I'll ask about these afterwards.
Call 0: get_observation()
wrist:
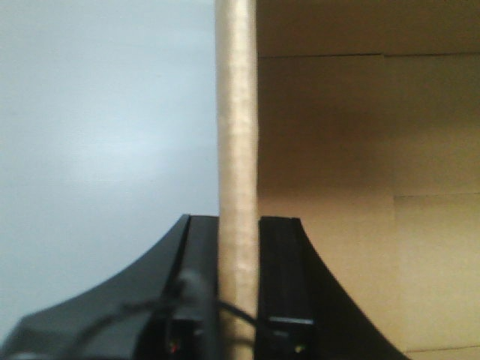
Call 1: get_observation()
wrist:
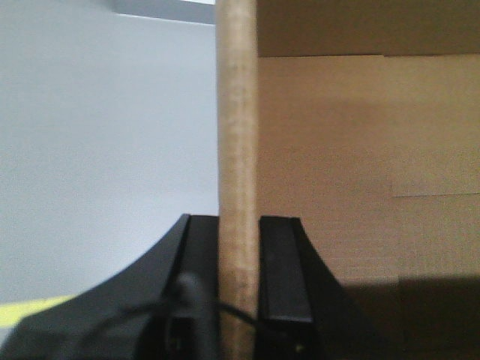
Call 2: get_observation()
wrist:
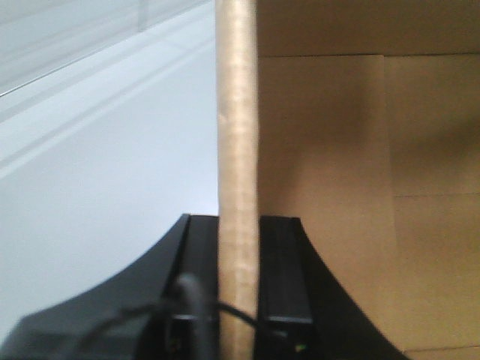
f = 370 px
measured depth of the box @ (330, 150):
322 mm.
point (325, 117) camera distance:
323 mm.
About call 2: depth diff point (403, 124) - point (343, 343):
272 mm.
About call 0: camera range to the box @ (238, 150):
87 mm.
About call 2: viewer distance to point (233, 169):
94 mm.
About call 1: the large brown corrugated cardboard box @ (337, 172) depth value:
320 mm.
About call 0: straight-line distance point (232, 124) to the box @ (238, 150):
6 mm.
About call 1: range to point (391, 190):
326 mm.
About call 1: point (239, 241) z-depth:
84 mm.
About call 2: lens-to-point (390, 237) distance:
324 mm.
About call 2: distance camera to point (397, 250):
323 mm.
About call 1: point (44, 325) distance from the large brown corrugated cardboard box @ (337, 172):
288 mm.
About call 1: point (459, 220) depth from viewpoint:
329 mm.
